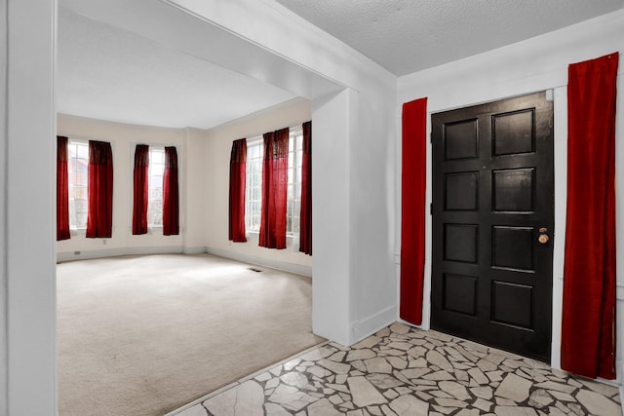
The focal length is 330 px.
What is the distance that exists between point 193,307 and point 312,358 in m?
1.81

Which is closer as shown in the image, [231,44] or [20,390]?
[20,390]

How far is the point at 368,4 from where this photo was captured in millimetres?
2258

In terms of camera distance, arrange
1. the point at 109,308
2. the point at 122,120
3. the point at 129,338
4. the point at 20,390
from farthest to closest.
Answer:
1. the point at 122,120
2. the point at 109,308
3. the point at 129,338
4. the point at 20,390

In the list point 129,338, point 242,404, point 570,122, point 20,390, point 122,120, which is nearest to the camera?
point 20,390

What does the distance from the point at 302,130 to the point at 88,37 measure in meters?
2.82

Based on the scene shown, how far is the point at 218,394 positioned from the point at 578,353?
8.35 ft

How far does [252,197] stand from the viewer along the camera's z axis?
6.67 metres

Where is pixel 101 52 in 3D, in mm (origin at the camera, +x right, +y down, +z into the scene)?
(-2296, -1705, 3623)

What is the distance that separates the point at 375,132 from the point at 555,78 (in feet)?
4.74

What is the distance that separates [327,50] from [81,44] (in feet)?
8.72

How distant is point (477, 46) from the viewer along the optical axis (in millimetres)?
2820

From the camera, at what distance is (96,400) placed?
6.75ft

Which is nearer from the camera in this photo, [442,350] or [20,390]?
[20,390]

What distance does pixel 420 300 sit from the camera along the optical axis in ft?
10.8

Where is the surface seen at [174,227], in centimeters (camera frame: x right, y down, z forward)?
(-312, 44, 750)

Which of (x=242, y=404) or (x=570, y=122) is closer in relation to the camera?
(x=242, y=404)

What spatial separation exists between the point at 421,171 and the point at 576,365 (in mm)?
1919

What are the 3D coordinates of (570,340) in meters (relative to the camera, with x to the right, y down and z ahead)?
(1.90, 0.97, 2.43)

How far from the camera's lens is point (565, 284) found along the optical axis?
2.47 meters

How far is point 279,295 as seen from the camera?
4.32 meters

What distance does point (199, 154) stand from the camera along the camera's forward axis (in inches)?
300

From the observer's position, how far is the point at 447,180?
3182mm
